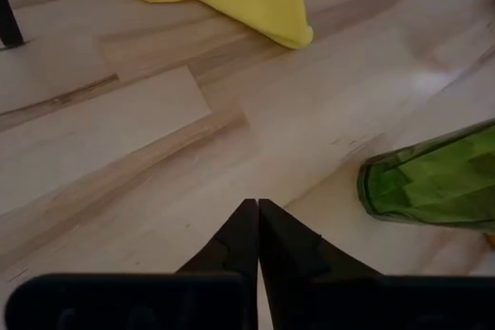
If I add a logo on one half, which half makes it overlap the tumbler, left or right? Right
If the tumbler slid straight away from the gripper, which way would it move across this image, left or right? Right
